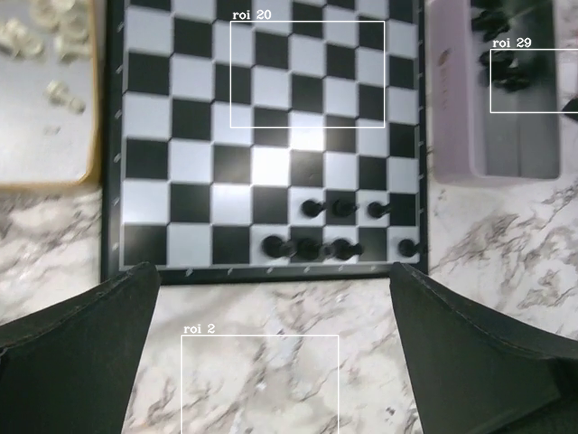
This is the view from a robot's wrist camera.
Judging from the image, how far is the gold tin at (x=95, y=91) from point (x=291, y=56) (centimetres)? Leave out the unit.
15.6
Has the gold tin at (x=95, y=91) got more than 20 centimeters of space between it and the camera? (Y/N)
Y
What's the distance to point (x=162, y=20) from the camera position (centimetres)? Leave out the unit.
29.6
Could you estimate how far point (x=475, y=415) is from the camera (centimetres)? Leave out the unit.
8.2
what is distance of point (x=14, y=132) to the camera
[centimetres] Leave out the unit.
27.4
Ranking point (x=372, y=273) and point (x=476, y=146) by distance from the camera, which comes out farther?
point (x=476, y=146)
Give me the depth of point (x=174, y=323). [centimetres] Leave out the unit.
30.6
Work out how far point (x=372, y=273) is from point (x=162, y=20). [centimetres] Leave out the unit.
26.6
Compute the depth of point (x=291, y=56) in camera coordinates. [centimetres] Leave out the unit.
32.9
